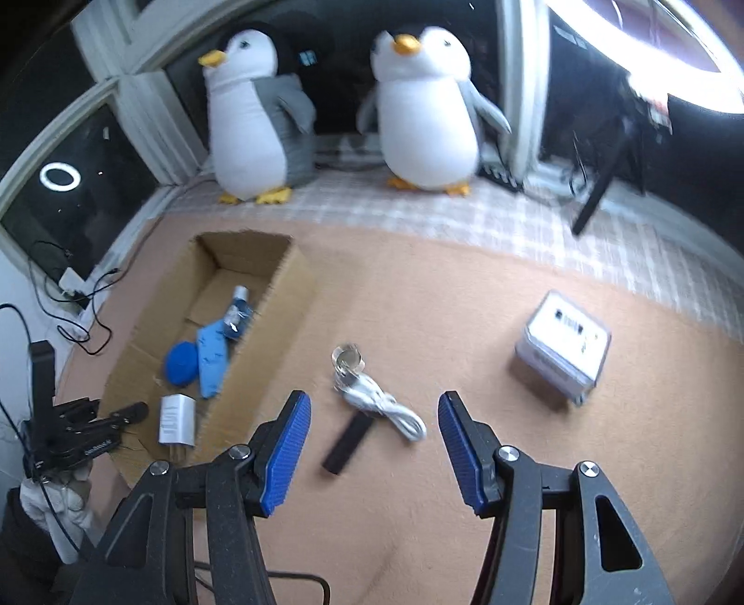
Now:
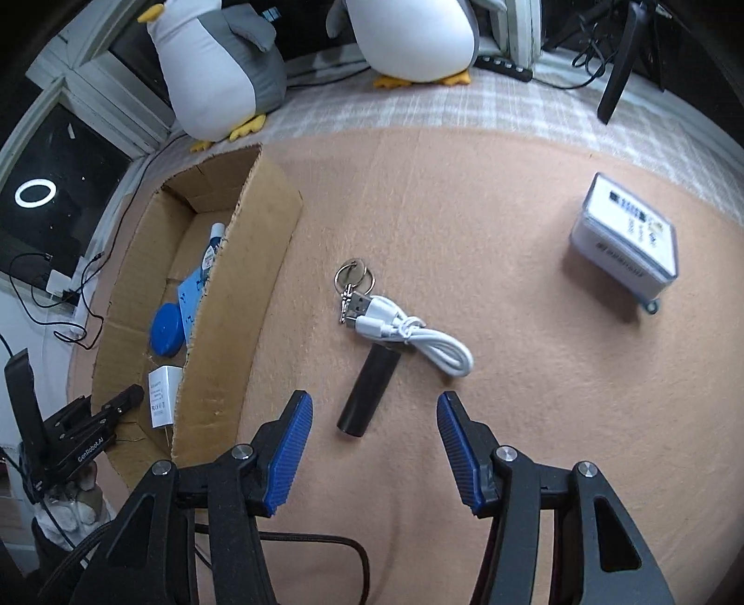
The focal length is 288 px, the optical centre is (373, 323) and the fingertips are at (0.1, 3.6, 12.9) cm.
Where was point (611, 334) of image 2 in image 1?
[541, 420]
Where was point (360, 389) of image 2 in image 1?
[343, 441]
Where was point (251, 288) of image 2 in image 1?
[269, 352]
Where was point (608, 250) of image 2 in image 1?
[542, 359]
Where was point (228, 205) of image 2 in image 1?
[251, 271]
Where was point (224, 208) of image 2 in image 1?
[246, 272]
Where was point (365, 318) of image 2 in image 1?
[352, 390]
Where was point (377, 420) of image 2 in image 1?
[353, 468]
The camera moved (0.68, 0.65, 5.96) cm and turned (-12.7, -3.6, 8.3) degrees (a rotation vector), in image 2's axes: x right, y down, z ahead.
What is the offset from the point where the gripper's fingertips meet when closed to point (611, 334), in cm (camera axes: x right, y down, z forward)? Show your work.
In image 1: (541, 420)
Lens distortion: too large to triangulate
Depth by eye ≈ 12.8 cm
Right of the camera ≈ 14.2 cm
Down from the camera ≈ 0.7 cm
From the fingertips = (right, down, depth) - fingertips = (14.2, 0.7, 12.8) - (0.1, 3.6, 12.9) = (14.1, -2.9, -0.1) cm
Between the fingers? no
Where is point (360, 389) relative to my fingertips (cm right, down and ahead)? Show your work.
In image 1: (343, 441)
Lens distortion: too large to triangulate
Depth by eye ≈ 15.0 cm
Right of the camera = (x - centre x) * depth / focal length = (360 - 373) * 15.0 / 288 = -0.7 cm
Down from the camera = (y - centre y) * depth / focal length = (389 - 323) * 15.0 / 288 = 3.4 cm
From the fingertips = (right, down, depth) - fingertips = (-0.7, 3.4, 15.0) - (0.1, 3.6, 12.9) = (-0.8, -0.2, 2.1) cm
Between the fingers? no
